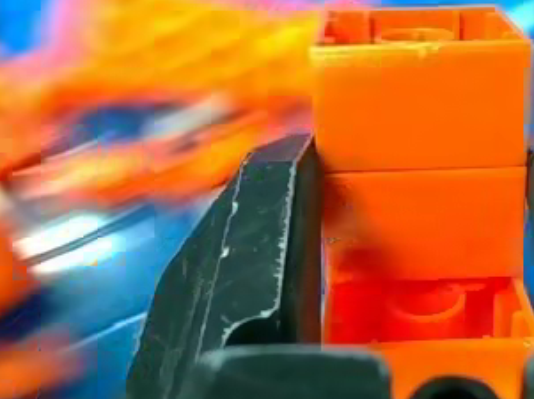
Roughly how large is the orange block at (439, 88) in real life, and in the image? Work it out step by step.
Actual size ≈ 3.2 cm
Endpoints: (317, 91), (530, 87)
Apparent size = √((530 − 317)² + (91 − 87)²) = 213 px
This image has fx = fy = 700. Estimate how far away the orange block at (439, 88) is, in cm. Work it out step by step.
Depth = focal length × actual size ÷ apparent size = 700 × 3.2 ÷ 213 = 10.5 cm
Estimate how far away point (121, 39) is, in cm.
18.4
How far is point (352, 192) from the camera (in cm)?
10.8
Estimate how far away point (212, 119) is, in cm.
18.8
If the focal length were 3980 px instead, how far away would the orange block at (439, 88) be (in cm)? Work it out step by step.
Depth = focal length × actual size ÷ apparent size = 3980 × 3.2 ÷ 213 = 59.8 cm
